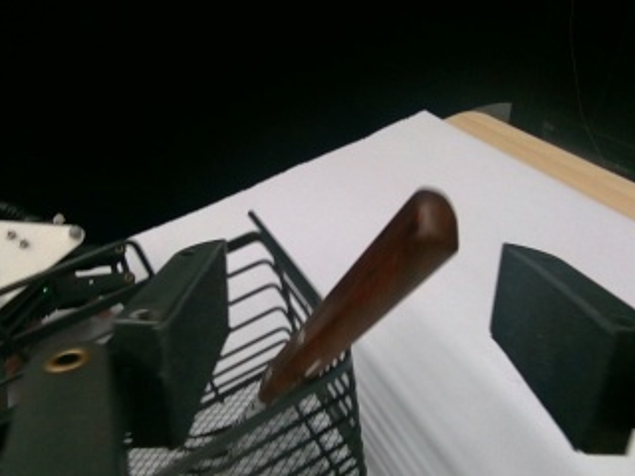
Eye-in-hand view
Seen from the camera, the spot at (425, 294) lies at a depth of 12 in.
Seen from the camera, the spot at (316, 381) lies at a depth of 5 in.
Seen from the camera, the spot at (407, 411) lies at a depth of 10 in.
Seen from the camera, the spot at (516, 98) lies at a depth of 55 in.
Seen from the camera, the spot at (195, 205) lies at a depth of 40 in.
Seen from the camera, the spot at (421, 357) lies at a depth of 11 in.
